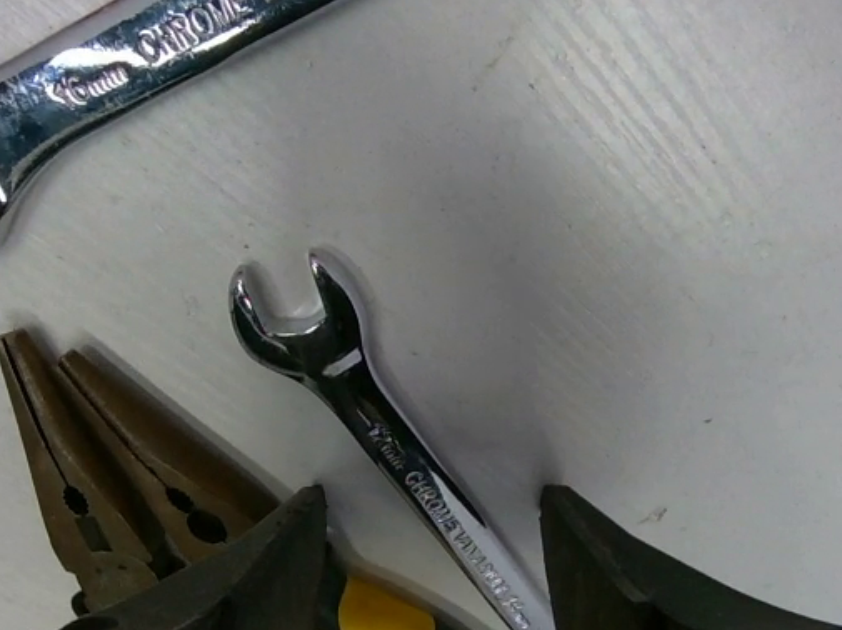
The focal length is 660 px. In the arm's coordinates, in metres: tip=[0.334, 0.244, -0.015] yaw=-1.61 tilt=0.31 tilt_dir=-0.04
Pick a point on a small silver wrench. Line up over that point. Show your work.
Small silver wrench: pixel (399, 460)
Spot straight below the gripper: (431, 500)
Error right in the image ≈ -0.007 m
Error up in the image ≈ 0.014 m
Image right, in the arm's axes = (cos(yaw), sin(yaw)) = (cos(-1.61), sin(-1.61)) = (-0.039, -0.999)
Image up, in the arm's axes = (-sin(yaw), cos(yaw)) = (0.999, -0.039)
Move = error right × image right + error up × image up = -0.007 × (-0.039, -0.999) + 0.014 × (0.999, -0.039) = (0.014, 0.006) m
Goal = tip + move = (0.334, 0.244) + (0.014, 0.006) = (0.348, 0.250) m
Length of the move = √(0.014² + 0.006²) = 0.015 m
Lined up already (within 0.02 m)? 0.015 < 0.02, so yes
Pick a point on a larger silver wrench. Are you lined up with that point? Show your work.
Larger silver wrench: pixel (97, 69)
Spot straight below the gripper: (431, 500)
Error right in the image ≈ -0.051 m
Error up in the image ≈ 0.089 m
Image right, in the arm's axes = (cos(yaw), sin(yaw)) = (cos(-1.61), sin(-1.61)) = (-0.039, -0.999)
Image up, in the arm's axes = (-sin(yaw), cos(yaw)) = (0.999, -0.039)
Move = error right × image right + error up × image up = -0.051 × (-0.039, -0.999) + 0.089 × (0.999, -0.039) = (0.091, 0.047) m
Goal = tip + move = (0.334, 0.244) + (0.091, 0.047) = (0.425, 0.291) m
Length of the move = √(0.091² + 0.047²) = 0.102 m
Lined up (within 0.02 m)? 0.102 ≥ 0.02, so no
